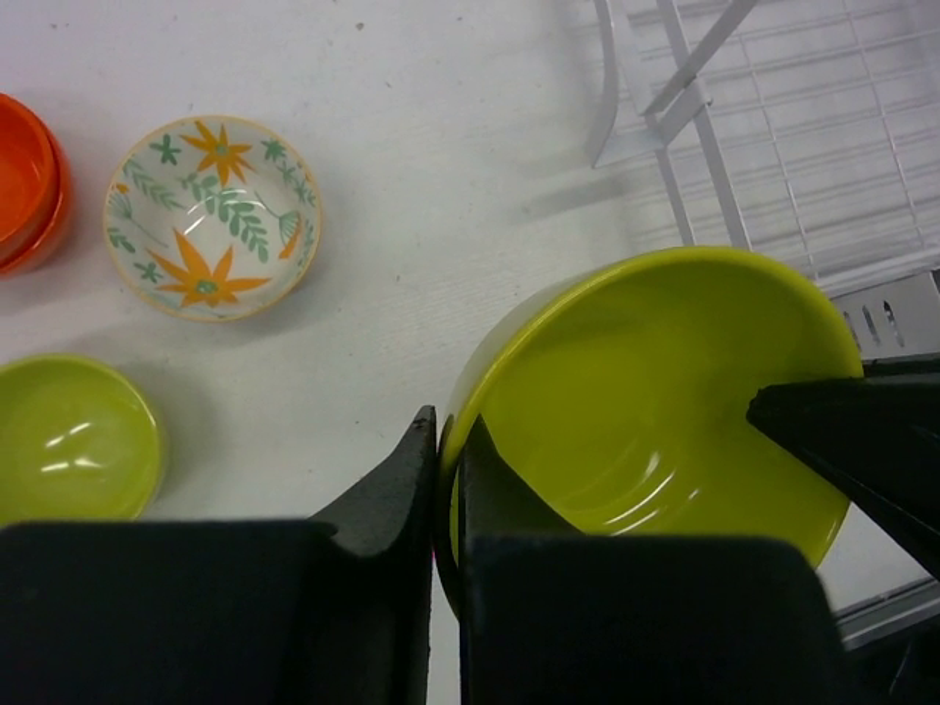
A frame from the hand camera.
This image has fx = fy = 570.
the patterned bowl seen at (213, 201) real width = 12 centimetres
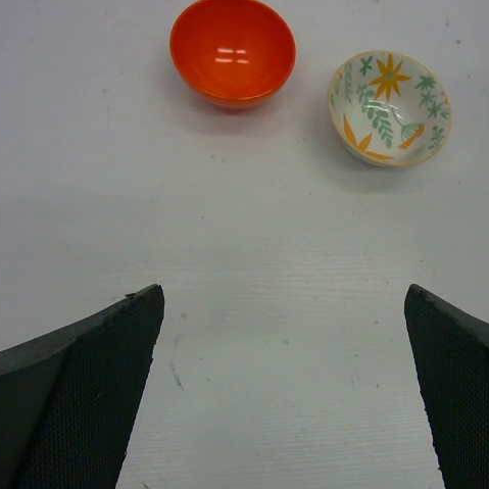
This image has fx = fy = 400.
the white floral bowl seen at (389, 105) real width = 11 centimetres
